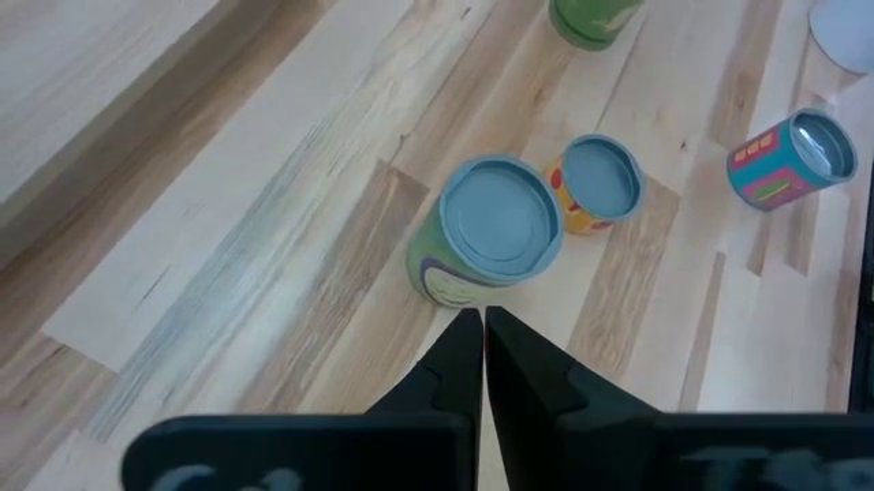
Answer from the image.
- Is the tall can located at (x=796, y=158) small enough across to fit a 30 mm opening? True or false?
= false
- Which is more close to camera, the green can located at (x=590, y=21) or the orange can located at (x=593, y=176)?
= orange can
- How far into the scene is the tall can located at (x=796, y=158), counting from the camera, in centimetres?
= 33.1
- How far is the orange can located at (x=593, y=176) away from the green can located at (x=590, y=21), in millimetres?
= 144
